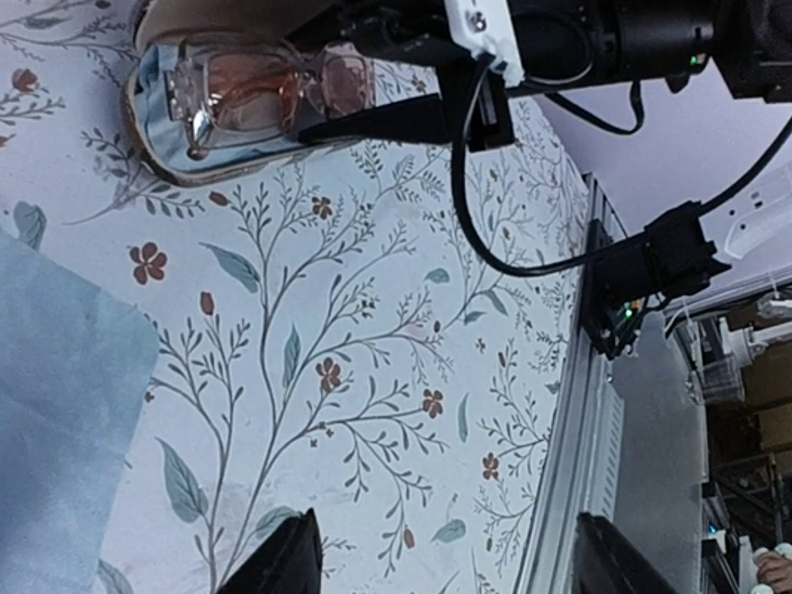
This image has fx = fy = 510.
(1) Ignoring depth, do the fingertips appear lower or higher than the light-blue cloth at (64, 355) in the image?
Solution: Lower.
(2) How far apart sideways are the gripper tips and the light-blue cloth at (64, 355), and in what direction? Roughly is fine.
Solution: Left: 5 inches.
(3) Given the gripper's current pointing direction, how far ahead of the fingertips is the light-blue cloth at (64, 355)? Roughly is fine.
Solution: 2 inches.
